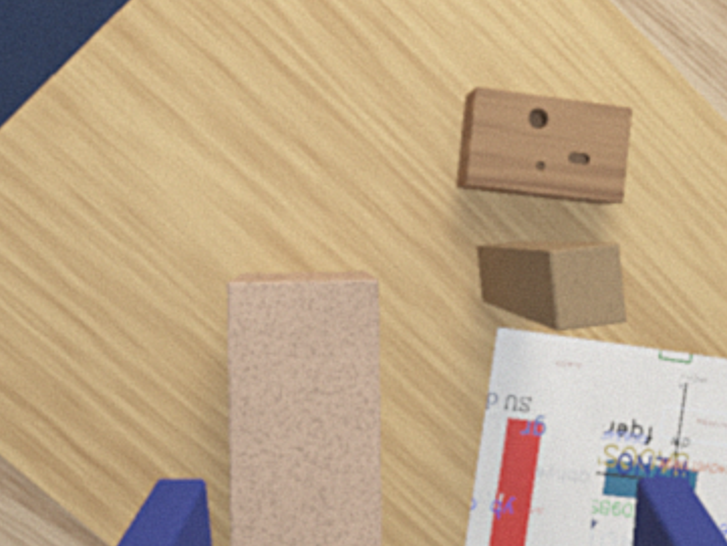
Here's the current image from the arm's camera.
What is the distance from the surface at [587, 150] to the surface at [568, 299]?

~105 millimetres.

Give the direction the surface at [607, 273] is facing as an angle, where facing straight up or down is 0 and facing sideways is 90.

~0 deg.

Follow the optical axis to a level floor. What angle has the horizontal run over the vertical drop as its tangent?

~6 deg.

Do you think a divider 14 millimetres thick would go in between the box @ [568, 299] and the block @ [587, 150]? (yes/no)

Yes.

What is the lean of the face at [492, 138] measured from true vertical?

~90 deg.

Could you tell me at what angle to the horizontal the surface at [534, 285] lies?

~90 deg.

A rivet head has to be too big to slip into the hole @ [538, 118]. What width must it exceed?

~10 millimetres.

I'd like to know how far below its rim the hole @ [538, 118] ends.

~9 millimetres.

